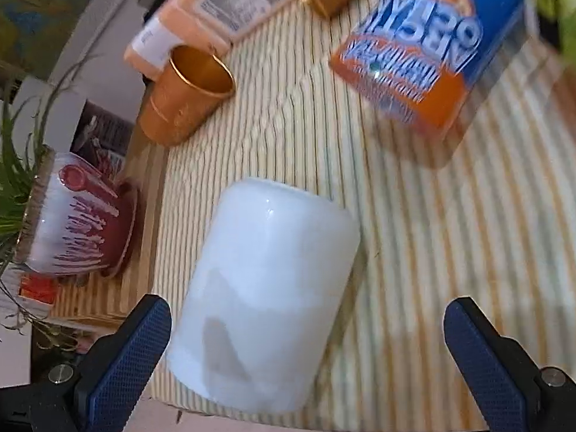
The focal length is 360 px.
Give the pixel coordinates of any cup. (Use "None" if it's out of view.) Answer: (266, 302)
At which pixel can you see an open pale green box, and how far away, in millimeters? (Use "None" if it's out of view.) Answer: None
